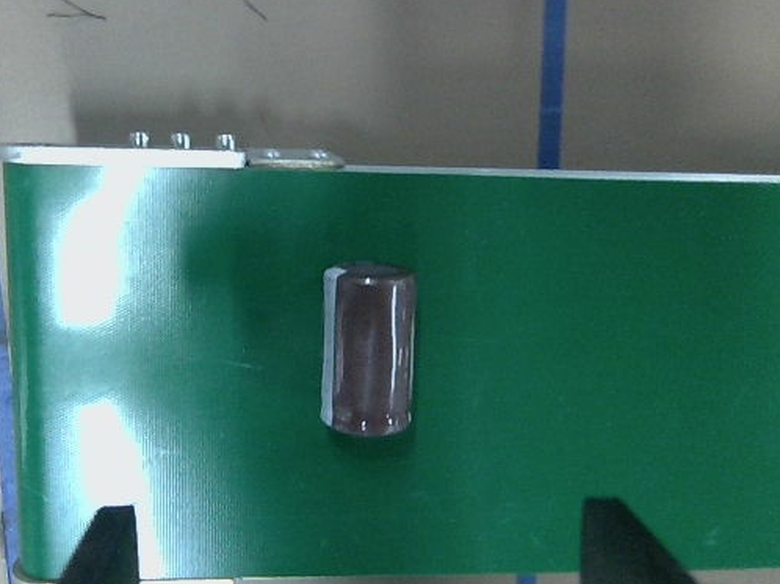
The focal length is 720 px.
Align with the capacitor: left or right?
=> right
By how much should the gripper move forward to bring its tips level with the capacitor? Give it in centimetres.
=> 8.1
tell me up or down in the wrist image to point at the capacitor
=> up
